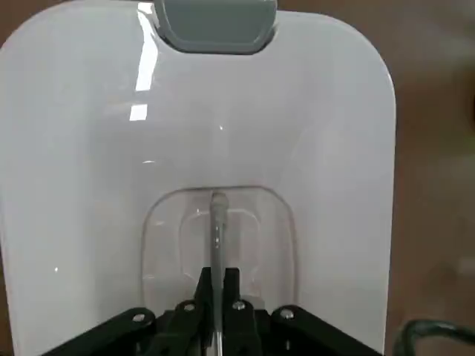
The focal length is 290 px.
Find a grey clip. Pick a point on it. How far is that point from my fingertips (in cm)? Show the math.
Where the fingertips would meet: at (222, 279), depth ≈ 15.6 cm
Grey clip: at (202, 26), depth ≈ 14.8 cm
Forward = object depth - fingertip depth = 14.8 - 15.6 = -0.8 cm
Right of the fingertips ≈ -1.0 cm
Down from the fingertips ≈ -13.4 cm
Straight-line distance = √(forward² + right² + down²) = √((-0.8)² + (-1.0)² + (-13.4)²) = 13.5 cm
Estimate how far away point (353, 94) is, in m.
0.17
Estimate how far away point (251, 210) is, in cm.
16.7
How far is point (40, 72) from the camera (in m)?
0.14
